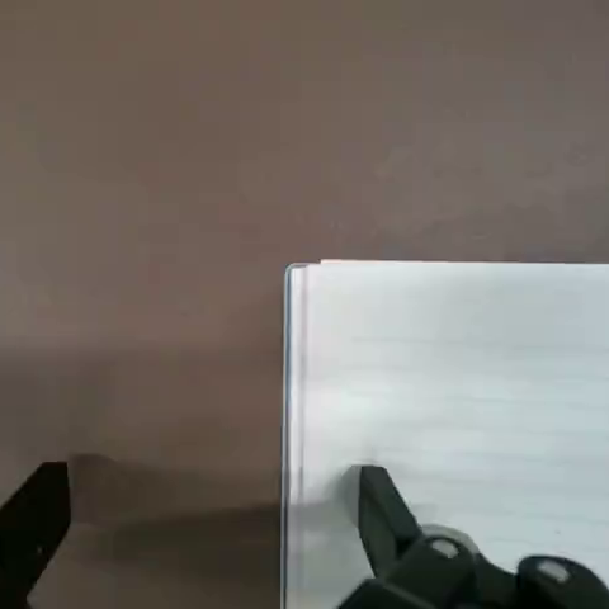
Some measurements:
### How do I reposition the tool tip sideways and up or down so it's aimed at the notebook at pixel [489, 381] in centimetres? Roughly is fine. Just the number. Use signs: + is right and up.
+8, +3

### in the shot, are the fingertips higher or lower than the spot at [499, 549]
higher

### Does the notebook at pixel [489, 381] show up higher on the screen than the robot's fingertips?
yes

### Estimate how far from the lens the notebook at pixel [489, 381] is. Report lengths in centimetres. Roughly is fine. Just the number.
15

